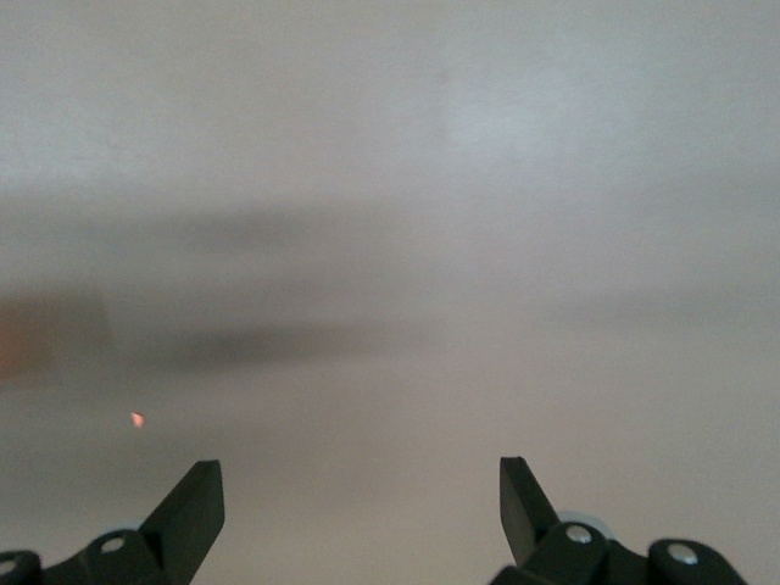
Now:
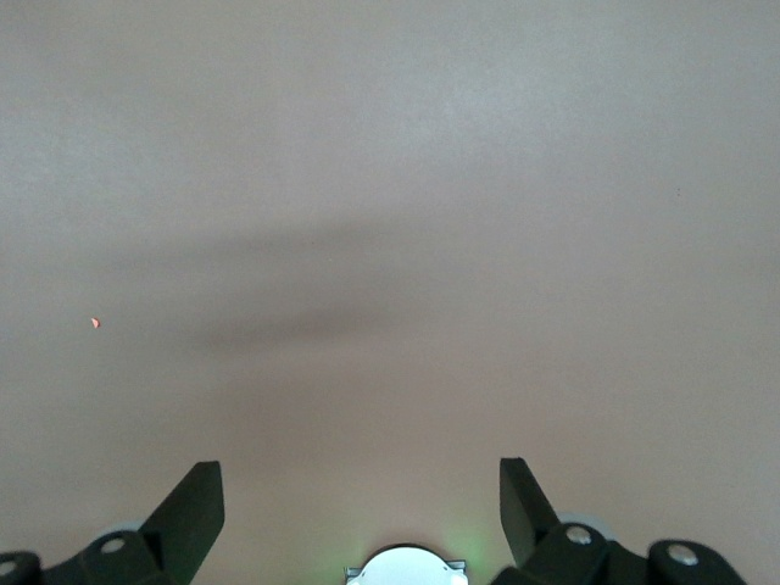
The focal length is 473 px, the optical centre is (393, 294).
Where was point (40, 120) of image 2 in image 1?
[72, 129]
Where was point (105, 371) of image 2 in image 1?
[134, 494]
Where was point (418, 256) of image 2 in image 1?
[615, 356]
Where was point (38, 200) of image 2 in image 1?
[56, 249]
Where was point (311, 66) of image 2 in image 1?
[506, 75]
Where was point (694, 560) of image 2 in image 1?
on the gripper
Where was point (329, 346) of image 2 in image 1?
[469, 472]
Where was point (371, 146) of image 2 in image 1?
[575, 199]
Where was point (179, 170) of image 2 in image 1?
[282, 216]
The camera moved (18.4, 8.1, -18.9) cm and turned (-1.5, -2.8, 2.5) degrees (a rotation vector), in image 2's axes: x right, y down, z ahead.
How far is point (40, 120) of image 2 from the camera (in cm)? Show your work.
In image 1: (72, 129)
Lens distortion: small
Corrected for the turn = (72, 129) rotated by (1.5, 2.8, -2.5) degrees = (95, 134)
Shift in x = 95 - 40 = 55 px
Pixels from centre = 95 - 393 = -298 px
Depth = (focal length · move right - pixels from centre · move ahead) / shift = (473 · 18.4 - (-298) · (-18.9)) / 55 = (8703.2 - 5632.2) / 55 = 3071 / 55 = 55.8 cm
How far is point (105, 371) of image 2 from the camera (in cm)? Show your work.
In image 1: (134, 494)
Lens distortion: small
Corrected for the turn = (134, 494) rotated by (1.5, 2.8, -2.5) degrees = (174, 485)
Shift in y = 485 - 371 = 114 px
Pixels from centre = 485 - 294 = 191 px
Depth = (focal length · move down - pixels from centre · move ahead) / shift = (473 · 8.1 - 191 · (-18.9)) / 114 = (3831.3 - (-3609.9)) / 114 = 7441.2 / 114 = 65.3 cm
